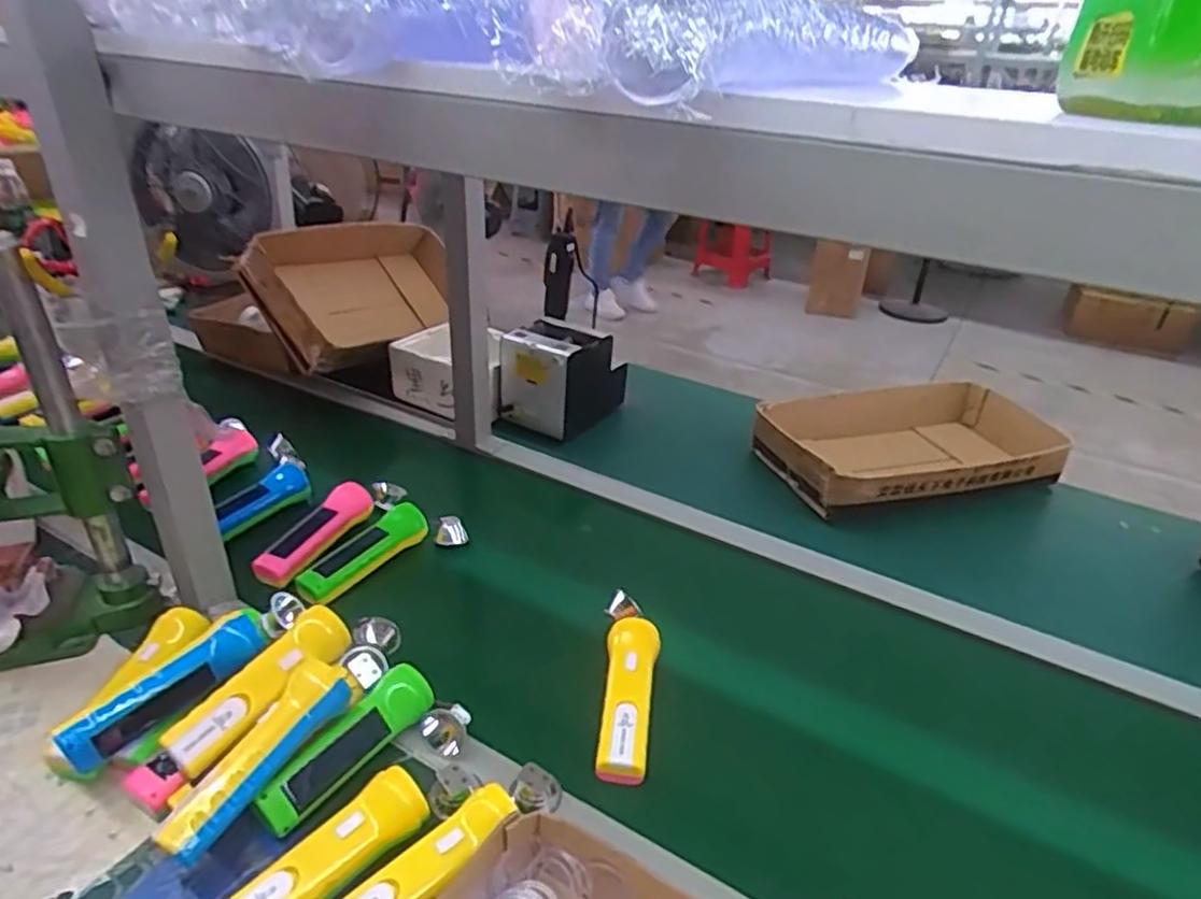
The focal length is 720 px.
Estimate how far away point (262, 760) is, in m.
0.556
